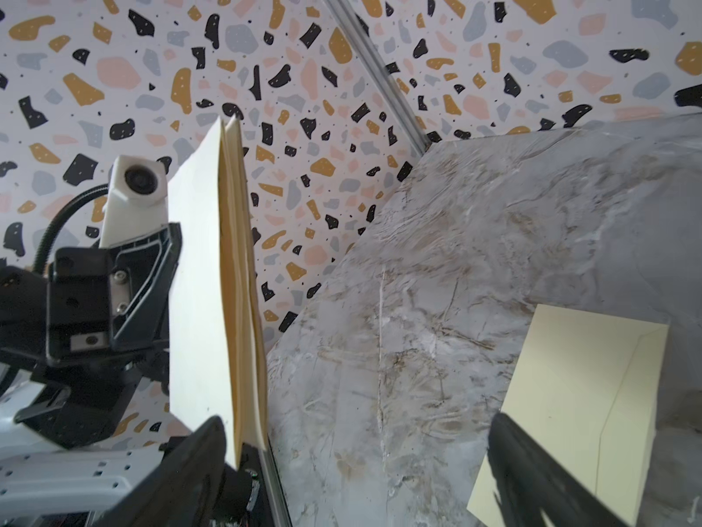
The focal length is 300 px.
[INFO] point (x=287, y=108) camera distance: 67.2 cm
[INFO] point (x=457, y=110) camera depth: 66.2 cm
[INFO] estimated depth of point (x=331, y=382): 50.7 cm
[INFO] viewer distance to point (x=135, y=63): 54.9 cm
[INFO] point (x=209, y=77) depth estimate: 60.0 cm
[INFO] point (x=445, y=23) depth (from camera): 52.7 cm
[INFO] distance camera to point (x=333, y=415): 46.0 cm
